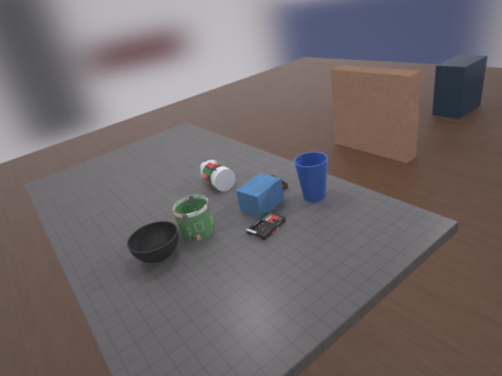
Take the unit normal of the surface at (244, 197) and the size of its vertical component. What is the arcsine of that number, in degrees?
approximately 1°
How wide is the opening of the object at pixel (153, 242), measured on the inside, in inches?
approximately 4 inches
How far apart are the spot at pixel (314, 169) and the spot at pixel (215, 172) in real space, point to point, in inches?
approximately 12 inches
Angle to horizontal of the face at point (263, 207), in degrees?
approximately 89°
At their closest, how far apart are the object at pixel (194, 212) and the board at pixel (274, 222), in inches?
approximately 4 inches
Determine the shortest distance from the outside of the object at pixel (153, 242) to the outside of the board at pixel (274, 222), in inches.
approximately 6 inches
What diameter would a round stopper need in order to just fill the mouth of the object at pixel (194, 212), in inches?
approximately 3 inches
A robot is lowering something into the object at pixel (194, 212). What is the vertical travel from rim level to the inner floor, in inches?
approximately 3 inches
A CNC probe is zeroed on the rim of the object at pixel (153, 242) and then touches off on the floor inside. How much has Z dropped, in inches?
approximately 2 inches
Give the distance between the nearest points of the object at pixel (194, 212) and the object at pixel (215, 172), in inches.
approximately 5 inches
